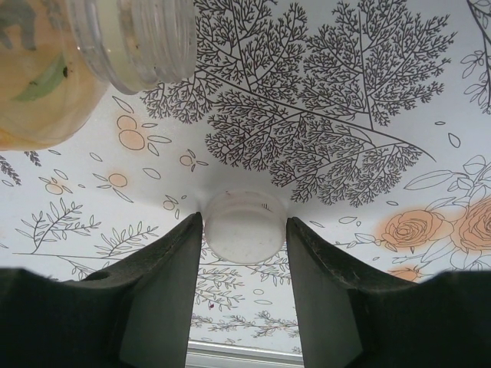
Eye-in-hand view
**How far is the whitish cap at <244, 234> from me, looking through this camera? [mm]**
136

